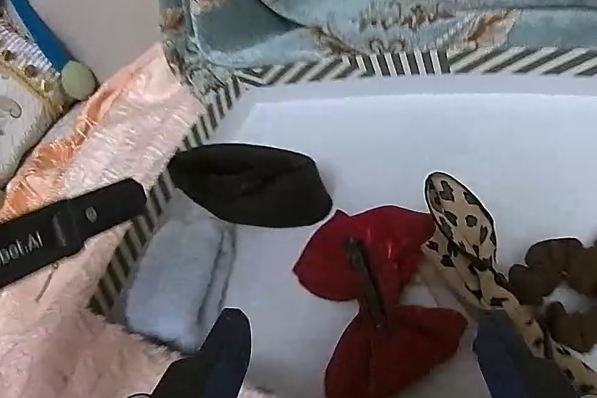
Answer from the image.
Q: Suppose a gust pushed the leopard-print bow at <468, 236> rightward in the camera's view. Would that bring it nearer to the black fuzzy clip at <250, 186> side to side? Answer in JSON.
A: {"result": "no"}
Q: If paint floods the photo upward from the bottom, does the leopard-print bow at <468, 236> stay clear of it longer than the red bow at <382, 307>? Answer in JSON.
A: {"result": "yes"}
Q: Sliding the red bow at <382, 307> toward the black fuzzy clip at <250, 186>? Push it left or right, as the camera sees it? Answer in JSON.
A: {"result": "left"}
Q: If the image centre were the origin and the x-axis pointed left, would the pale blue fuzzy clip at <179, 286>'s x value be positive or negative? Answer in JSON.
A: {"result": "positive"}
Q: After turning the printed photo 360 degrees, which side of the leopard-print bow at <468, 236> is the pale blue fuzzy clip at <179, 286> on, right or left? Answer in JSON.
A: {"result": "left"}
